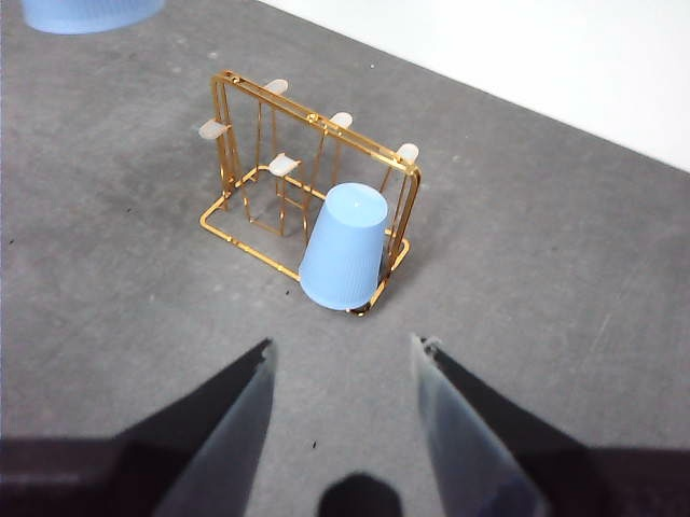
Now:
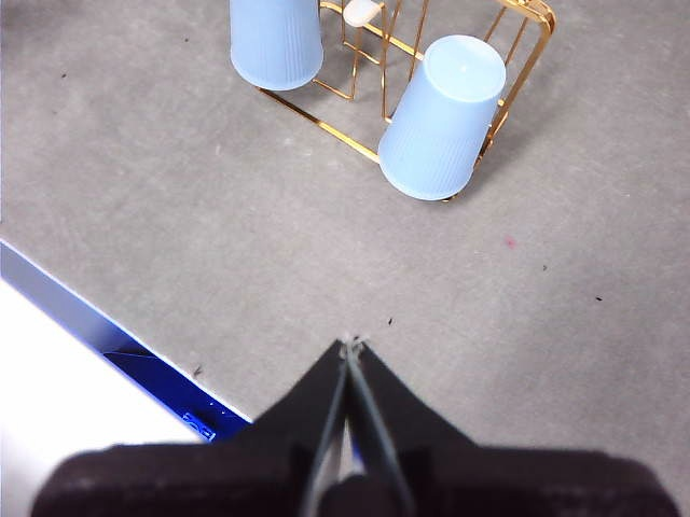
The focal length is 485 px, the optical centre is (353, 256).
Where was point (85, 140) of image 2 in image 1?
[26, 296]
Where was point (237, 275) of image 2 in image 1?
hidden
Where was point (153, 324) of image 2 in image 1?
hidden
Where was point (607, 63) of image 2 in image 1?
[477, 218]
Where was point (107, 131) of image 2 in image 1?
[48, 287]
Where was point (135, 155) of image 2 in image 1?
[73, 307]
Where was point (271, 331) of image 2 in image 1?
hidden
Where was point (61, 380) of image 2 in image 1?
out of view
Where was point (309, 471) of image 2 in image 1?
on the gripper
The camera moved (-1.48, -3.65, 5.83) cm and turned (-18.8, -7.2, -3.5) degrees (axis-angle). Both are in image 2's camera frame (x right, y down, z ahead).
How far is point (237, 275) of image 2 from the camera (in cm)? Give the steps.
Same point in image 1: hidden, so can't triangulate
Estimated depth ≈ 41.8 cm
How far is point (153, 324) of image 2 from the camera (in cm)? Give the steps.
Same point in image 1: hidden, so can't triangulate
Estimated depth ≈ 40.0 cm
